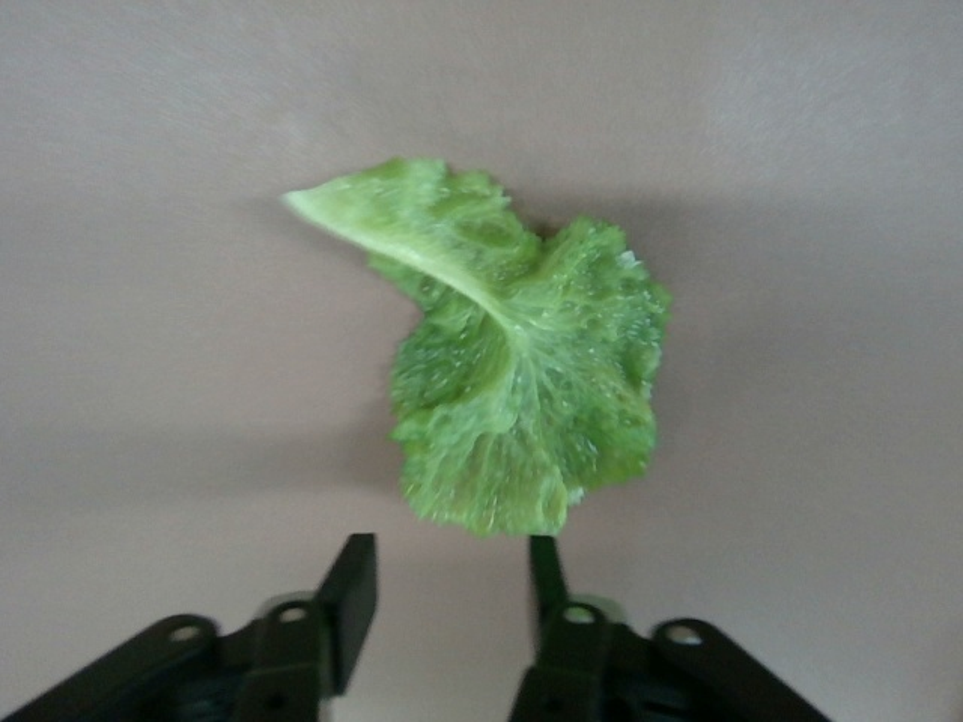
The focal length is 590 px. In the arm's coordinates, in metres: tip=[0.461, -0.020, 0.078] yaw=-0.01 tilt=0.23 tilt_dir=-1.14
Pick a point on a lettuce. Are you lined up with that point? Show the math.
Lettuce: pixel (522, 372)
Where the gripper would land: (442, 483)
Offset right in the picture ~ 0.033 m
Offset up in the picture ~ 0.041 m
Picture right, in the arm's axes = (cos(yaw), sin(yaw)) = (cos(-0.01), sin(-0.01)) = (1.000, -0.010)
Picture up, in the arm's axes = (-sin(yaw), cos(yaw)) = (0.010, 1.000)
Move = offset right * picture right + offset up * picture up = 0.033 * (1.000, -0.010) + 0.041 * (0.010, 1.000) = (0.033, 0.041) m
New position = tip + move = (0.461, -0.020) + (0.033, 0.041) = (0.494, 0.021) m
Length of the move = sqrt(0.033**2 + 0.041**2) = 0.053 m
Lined up (within 0.02 m)? 0.053 >= 0.02, so no
